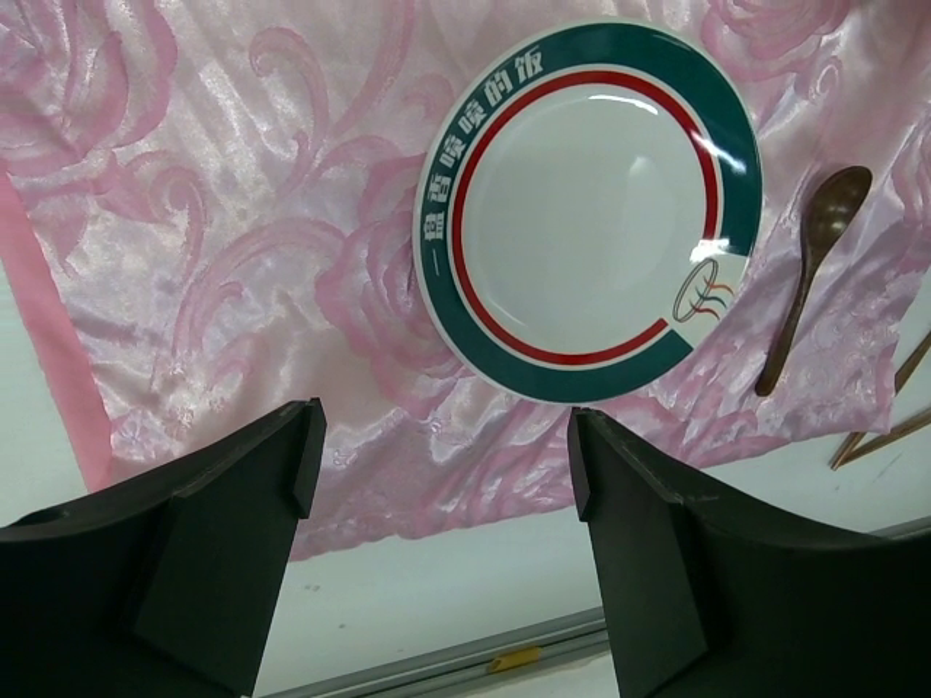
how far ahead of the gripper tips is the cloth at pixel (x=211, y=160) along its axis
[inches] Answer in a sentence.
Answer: Along the gripper's pointing direction, the cloth at pixel (x=211, y=160) lies ahead of the fingertips by 5.7 in.
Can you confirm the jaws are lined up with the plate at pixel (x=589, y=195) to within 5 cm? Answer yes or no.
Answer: no
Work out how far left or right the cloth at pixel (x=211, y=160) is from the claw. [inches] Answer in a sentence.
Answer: The sideways correction needed to align the end effector with the cloth at pixel (x=211, y=160) is 4.3 in left.
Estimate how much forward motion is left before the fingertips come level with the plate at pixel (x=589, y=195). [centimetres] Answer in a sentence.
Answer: The forward distance from the fingertips along the gripper's axis to the plate at pixel (x=589, y=195) is 17.9 cm.
